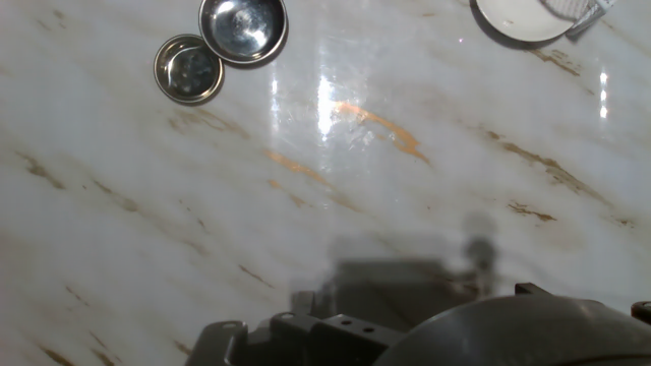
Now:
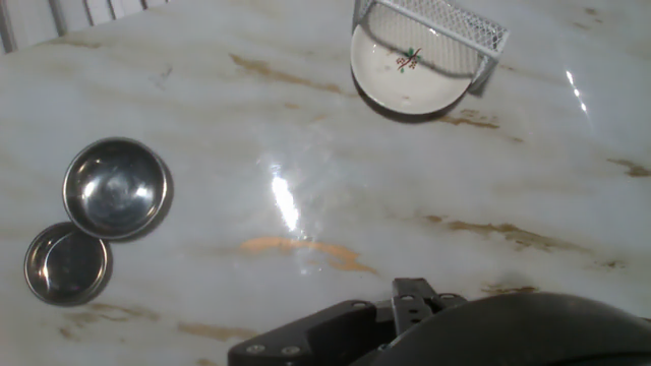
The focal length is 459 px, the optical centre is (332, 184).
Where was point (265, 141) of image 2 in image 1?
[375, 22]
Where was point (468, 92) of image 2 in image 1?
[565, 35]
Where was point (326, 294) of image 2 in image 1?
[382, 165]
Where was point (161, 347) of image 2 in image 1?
[243, 160]
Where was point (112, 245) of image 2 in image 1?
[226, 67]
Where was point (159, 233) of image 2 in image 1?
[265, 70]
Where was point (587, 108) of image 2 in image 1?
out of view
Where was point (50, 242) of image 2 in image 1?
[180, 47]
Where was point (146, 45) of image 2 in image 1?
out of view
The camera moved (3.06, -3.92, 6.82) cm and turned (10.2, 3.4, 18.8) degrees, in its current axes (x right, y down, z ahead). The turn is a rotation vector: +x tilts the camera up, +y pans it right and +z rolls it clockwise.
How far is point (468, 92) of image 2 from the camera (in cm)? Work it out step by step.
Match in image 1: (565, 35)
Lens distortion: small
With the camera's turn undone = (565, 35) rotated by (-10.2, -3.4, -18.8) degrees = (479, 66)
Shift in y = 66 − 92 = -26 px
Pixels from centre = 66 − 184 = -118 px
Depth = (focal length × move down − pixels from centre × move ahead) / shift = (459 × (-3.92) − (-118) × 6.82) / (-26) = (-1799.28 − (-804.76)) / (-26) = -994.52 / (-26) = 38.3 cm
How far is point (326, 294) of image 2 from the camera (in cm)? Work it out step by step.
Match in image 1: (382, 165)
Lens distortion: small
With the camera's turn undone = (382, 165) rotated by (-10.2, -3.4, -18.8) degrees = (360, 235)
Shift in y = 235 − 294 = -59 px
Pixels from centre = 235 − 184 = 51 px
Depth = (focal length × move down − pixels from centre × move ahead) / shift = (459 × (-3.92) − 51 × 6.82) / (-59) = (-1799.28 − 347.82) / (-59) = -2147.1 / (-59) = 36.4 cm
